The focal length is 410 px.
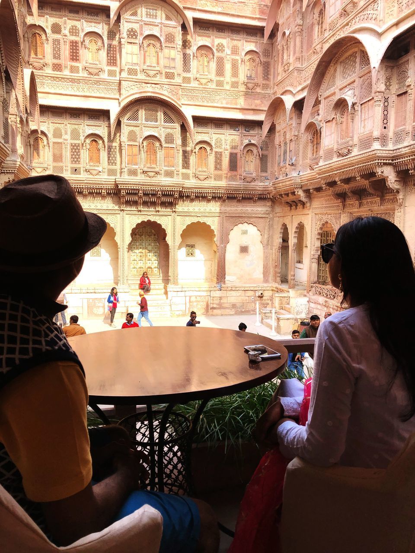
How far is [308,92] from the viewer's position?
13.1 metres

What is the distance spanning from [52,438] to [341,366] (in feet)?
2.87

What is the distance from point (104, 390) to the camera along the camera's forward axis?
5.82 feet

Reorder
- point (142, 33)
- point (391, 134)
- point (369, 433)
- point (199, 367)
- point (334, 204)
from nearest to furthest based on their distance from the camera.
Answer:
point (369, 433) → point (199, 367) → point (391, 134) → point (334, 204) → point (142, 33)

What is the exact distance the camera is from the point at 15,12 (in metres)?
9.68

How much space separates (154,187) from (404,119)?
9.29 meters

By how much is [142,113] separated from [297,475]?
654 inches

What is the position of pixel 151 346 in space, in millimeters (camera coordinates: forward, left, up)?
(2539, 348, -435)

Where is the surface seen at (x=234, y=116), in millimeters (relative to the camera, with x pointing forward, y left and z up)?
(16766, -1110, 6600)

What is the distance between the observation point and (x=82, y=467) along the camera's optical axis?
1.09 meters

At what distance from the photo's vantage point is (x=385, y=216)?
35.2 feet

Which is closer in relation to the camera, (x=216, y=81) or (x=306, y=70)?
(x=306, y=70)

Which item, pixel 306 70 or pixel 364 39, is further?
pixel 306 70

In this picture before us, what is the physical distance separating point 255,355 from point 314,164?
12.6 metres

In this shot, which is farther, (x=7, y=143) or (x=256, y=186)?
(x=256, y=186)

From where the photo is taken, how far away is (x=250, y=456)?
8.66ft

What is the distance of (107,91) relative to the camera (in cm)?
1578

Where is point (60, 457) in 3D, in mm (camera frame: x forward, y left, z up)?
(1053, 379, -468)

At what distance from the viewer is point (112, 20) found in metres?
15.2

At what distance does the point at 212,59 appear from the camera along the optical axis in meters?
16.7

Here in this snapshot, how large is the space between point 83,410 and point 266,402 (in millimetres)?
2174

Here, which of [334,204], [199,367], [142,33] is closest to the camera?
[199,367]

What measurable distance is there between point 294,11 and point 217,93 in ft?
13.1
